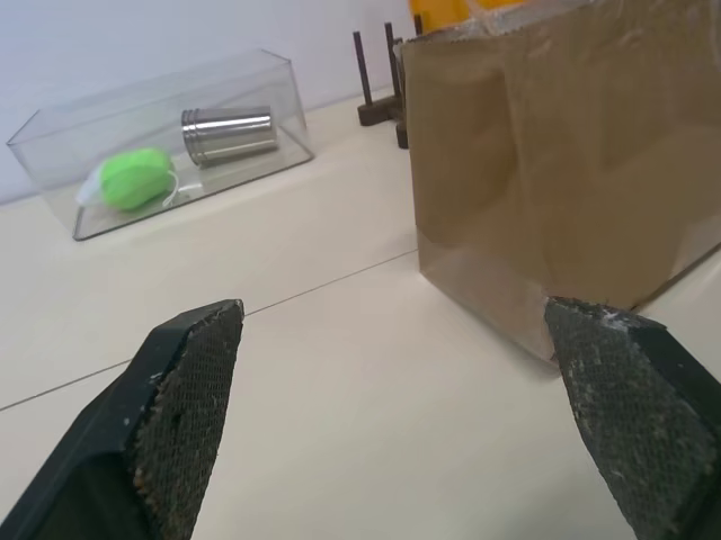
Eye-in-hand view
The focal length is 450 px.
Prompt: Give the depth of the surface at (151, 164) relative to the camera. Use cm.
Response: 42.0cm.

Prompt: quick q: the surface at (345, 254) farther from cam than the surface at (616, 397)? (yes/no)
Response: Yes.

Prompt: Find the depth of the surface at (542, 285). Use cm.
Response: 17.0cm.

Prompt: How much greater is the camera distance to the surface at (19, 380) than to the surface at (492, 335)? Use cm.
Response: 3.9cm.

Prompt: How much distance lies between the surface at (345, 254) and the surface at (151, 164), point to point? Use cm.
Response: 24.4cm.

Prompt: Depth estimate for the surface at (588, 177), please. Use cm.
Response: 16.7cm.

Prompt: How far is the surface at (616, 397) to the surface at (542, 285)? Use cm.
Response: 10.2cm.

